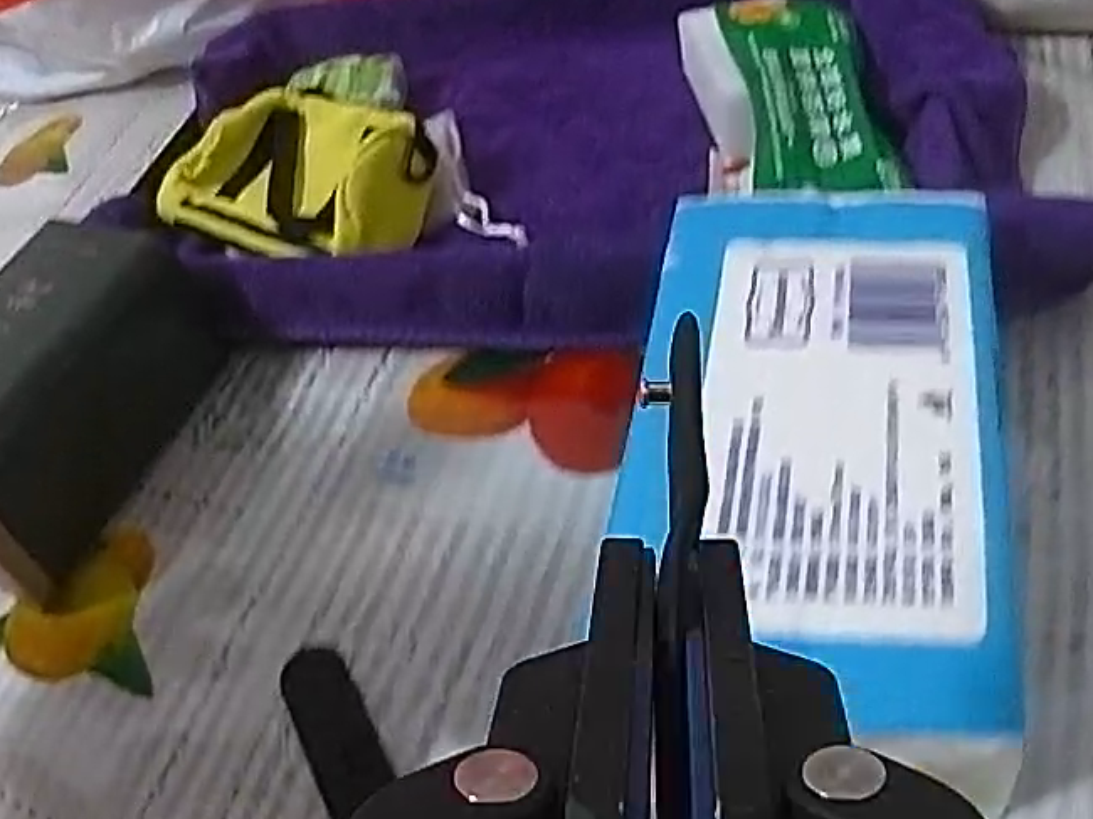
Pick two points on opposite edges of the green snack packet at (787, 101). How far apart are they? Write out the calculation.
Actual size ≈ 6.0 cm
Edges: (708, 124), (861, 81)
Size in pixels = √((861 - 708)² + (124 - 81)²) = 159 px
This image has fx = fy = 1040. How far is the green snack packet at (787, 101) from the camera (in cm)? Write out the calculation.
Depth = focal length × actual size / size in pixels = 1040 × 6.0 / 159 = 39.2 cm
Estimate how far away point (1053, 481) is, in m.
0.28
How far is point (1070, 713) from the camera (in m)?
0.22
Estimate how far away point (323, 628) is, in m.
0.27
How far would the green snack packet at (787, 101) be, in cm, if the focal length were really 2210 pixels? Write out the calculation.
Depth = focal length × actual size / size in pixels = 2210 × 6.0 / 159 = 83.4 cm
